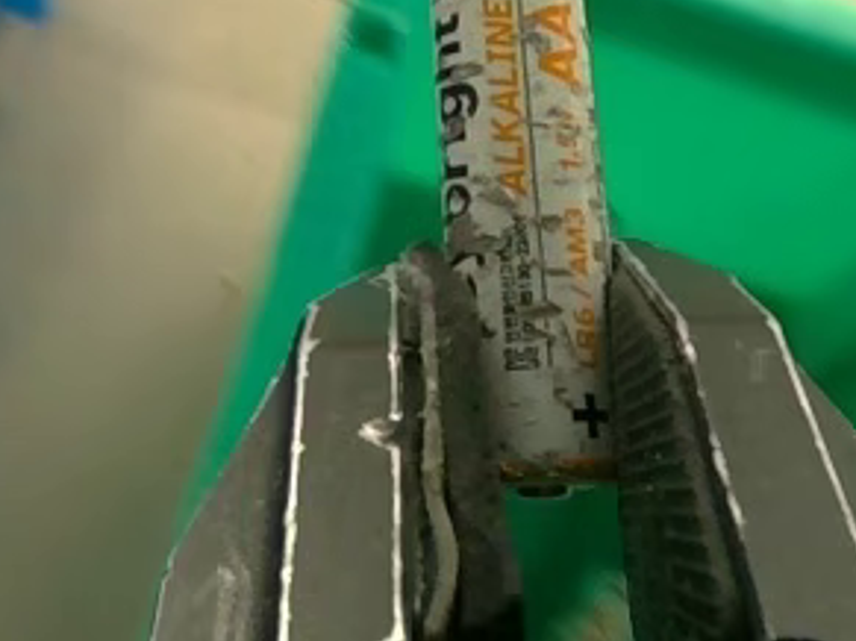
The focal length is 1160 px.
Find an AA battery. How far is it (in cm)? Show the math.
Location: (519, 186)
Edge pixels: (446, 219), (603, 202)
Size in the image = sqrt((603 - 446)**2 + (219 - 202)**2) = 158 px
Actual size ~ 1.3 cm
Distance from the camera = focal length * actual size / size in the image = 1160 * 1.3 / 158 = 9.5 cm
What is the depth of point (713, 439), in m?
0.066
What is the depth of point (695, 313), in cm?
7.9
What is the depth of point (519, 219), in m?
0.094
